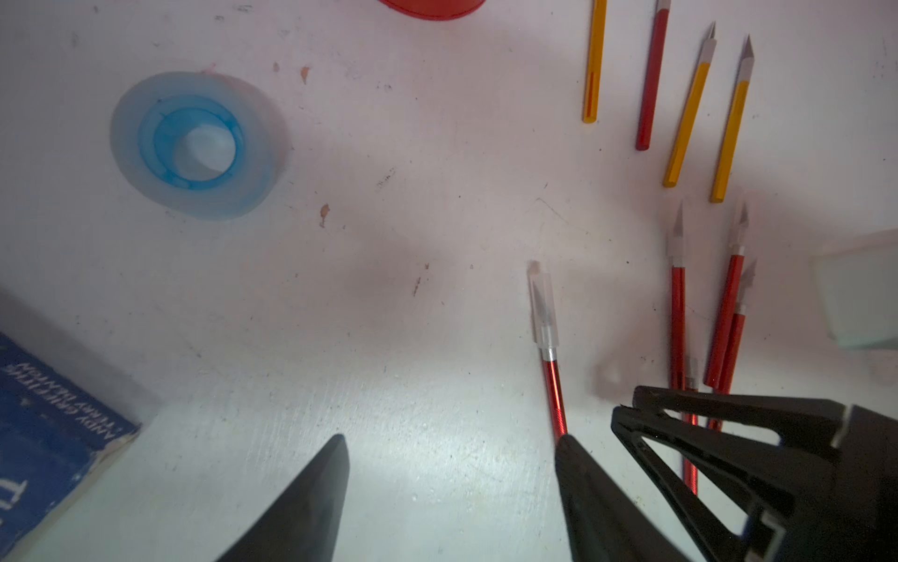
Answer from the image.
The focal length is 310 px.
EE vertical move in image to aim at the small blue tape roll - up
the small blue tape roll lateral offset from jaws - left 11.0 centimetres
fingertip plane to the small blue tape roll - 8.1 centimetres
